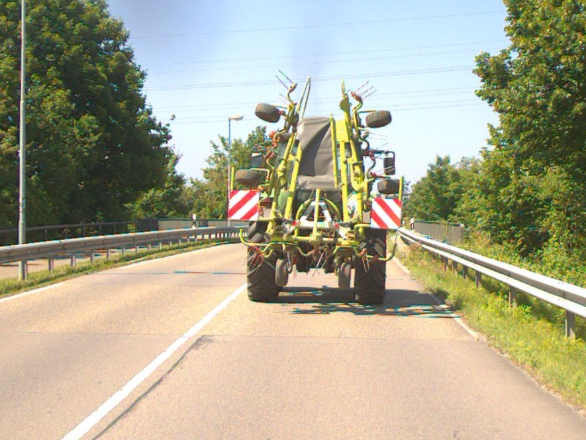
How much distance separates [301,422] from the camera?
778 cm

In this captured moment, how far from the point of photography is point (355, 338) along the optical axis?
42.6ft

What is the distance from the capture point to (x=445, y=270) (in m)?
25.5

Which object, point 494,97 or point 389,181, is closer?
point 389,181

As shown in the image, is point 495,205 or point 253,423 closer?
point 253,423

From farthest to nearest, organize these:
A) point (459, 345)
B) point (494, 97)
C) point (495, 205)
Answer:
1. point (495, 205)
2. point (494, 97)
3. point (459, 345)

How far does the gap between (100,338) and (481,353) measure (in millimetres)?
4452

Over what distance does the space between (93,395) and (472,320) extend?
727 centimetres

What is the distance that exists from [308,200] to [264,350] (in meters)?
5.26

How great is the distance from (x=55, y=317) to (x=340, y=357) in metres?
5.31

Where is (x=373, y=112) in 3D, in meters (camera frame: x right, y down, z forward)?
(1.20, -1.53, 16.02)

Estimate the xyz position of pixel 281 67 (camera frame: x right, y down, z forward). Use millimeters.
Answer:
(-167, -2167, 15991)

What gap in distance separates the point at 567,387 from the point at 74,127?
34411 millimetres

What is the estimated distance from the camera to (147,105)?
50.9 meters

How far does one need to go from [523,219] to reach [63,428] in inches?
1184

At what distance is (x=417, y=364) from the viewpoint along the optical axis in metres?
10.8

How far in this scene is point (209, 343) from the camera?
40.3ft

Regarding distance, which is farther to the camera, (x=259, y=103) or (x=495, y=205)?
(x=495, y=205)

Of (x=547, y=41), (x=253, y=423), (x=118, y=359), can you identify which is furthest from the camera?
(x=547, y=41)

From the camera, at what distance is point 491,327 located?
13772 mm

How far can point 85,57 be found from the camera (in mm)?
49180

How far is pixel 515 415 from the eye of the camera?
8.24 meters

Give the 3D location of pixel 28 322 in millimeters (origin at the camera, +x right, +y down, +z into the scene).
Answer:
(-3533, 1303, 14532)
